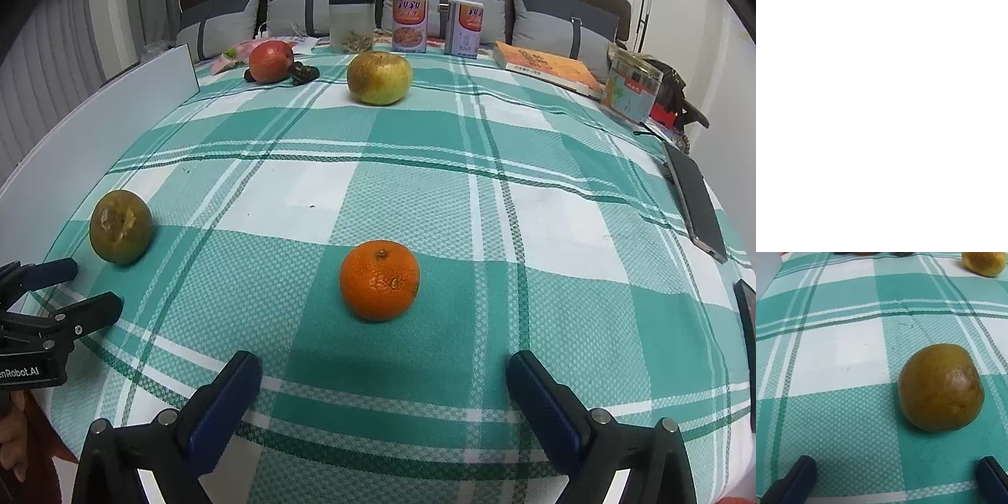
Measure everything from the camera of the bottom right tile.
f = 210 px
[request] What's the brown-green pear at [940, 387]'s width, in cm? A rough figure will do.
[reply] around 4 centimetres
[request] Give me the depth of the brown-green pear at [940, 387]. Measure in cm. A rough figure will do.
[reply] around 9 centimetres
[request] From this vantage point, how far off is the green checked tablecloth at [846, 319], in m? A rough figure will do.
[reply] around 0.18 metres
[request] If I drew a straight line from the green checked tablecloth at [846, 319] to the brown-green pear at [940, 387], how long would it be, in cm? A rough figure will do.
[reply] around 13 centimetres
